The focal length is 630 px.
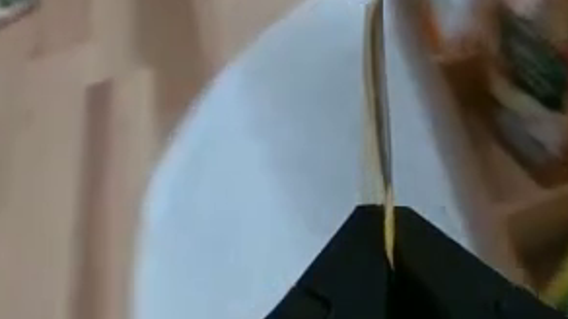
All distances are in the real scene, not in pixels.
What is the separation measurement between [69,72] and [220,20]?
4.05 inches

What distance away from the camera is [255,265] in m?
0.296

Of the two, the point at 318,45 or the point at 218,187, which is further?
the point at 318,45

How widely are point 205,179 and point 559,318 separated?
0.902 feet

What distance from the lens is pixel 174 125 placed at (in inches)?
14.24

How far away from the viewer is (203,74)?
0.378 m

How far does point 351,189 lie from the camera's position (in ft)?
0.996

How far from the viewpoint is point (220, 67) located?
0.378 meters

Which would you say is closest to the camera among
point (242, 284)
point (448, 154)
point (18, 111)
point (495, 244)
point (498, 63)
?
point (495, 244)

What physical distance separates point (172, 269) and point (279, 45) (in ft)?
0.471

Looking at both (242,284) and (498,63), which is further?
(242,284)

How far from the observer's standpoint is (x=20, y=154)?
0.384m

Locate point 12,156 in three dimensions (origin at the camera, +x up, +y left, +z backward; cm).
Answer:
(0.2, 15.8, -38.5)

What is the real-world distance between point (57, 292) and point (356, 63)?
0.192m

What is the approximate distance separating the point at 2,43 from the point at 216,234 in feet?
0.804

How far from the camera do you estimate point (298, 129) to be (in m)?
0.333

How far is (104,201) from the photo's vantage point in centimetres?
34.6

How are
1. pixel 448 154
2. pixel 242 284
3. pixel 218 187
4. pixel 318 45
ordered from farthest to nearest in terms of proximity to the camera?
pixel 318 45 > pixel 218 187 > pixel 242 284 > pixel 448 154

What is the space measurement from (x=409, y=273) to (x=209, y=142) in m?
0.270

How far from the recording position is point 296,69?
35.8cm

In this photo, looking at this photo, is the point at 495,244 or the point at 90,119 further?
the point at 90,119

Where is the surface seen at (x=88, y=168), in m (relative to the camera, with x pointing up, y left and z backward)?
(-0.004, 0.107, -0.362)

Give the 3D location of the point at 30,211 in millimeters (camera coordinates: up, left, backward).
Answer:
(-27, 136, -357)
